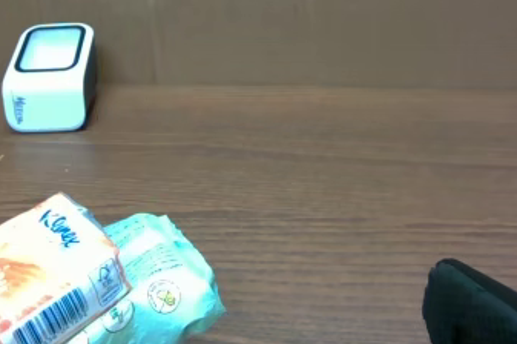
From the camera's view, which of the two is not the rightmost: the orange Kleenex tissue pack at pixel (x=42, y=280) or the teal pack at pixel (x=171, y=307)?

the orange Kleenex tissue pack

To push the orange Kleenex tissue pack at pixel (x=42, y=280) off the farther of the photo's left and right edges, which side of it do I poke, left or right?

left

